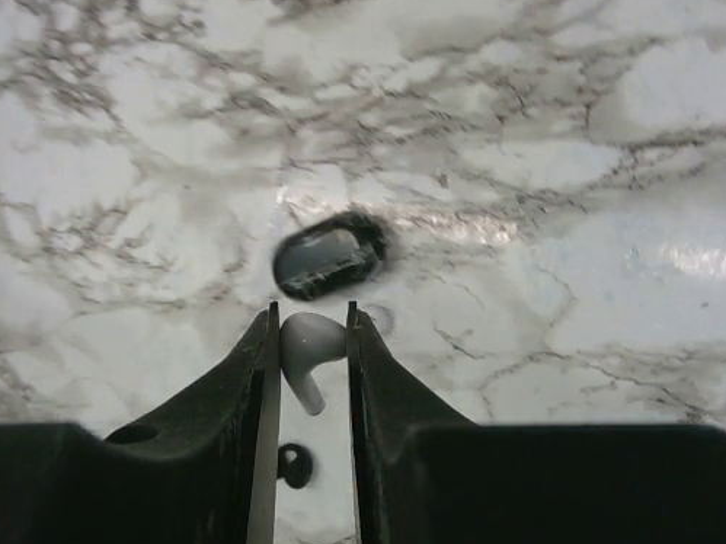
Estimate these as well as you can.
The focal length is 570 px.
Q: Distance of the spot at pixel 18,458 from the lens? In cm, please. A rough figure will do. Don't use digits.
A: Three centimetres.
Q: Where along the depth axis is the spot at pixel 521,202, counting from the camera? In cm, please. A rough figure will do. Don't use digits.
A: Twenty-nine centimetres.
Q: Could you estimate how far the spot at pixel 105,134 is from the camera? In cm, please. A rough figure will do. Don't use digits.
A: Forty centimetres.
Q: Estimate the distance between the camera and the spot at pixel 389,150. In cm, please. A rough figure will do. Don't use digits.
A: Thirty-two centimetres.
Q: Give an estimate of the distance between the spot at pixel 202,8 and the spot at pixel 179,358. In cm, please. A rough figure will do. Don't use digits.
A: Twenty-three centimetres.
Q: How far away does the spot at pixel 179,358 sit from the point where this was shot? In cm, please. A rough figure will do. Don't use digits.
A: Thirty-six centimetres.
